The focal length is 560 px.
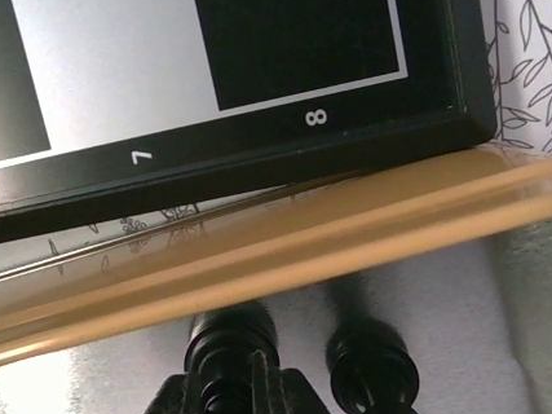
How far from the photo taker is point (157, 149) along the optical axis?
0.324 feet

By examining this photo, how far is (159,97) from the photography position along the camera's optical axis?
97 millimetres

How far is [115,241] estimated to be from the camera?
0.117 metres

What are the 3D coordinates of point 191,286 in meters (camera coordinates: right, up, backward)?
(-0.010, -0.009, -0.062)

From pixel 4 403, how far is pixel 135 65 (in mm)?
82

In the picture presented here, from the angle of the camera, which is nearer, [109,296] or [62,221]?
[109,296]

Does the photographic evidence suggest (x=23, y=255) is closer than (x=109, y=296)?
No

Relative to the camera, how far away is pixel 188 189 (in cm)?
10.1

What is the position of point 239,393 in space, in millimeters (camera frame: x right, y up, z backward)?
(-6, -28, -82)

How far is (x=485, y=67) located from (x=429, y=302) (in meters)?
0.048

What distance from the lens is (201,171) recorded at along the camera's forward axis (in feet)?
0.326

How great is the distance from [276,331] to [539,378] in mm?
56

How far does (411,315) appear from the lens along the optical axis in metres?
0.118

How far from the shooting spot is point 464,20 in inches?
3.76

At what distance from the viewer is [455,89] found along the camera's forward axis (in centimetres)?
9.7

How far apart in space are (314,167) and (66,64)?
48 millimetres

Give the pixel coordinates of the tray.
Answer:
(348,233)

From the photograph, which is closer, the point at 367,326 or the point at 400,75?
the point at 400,75
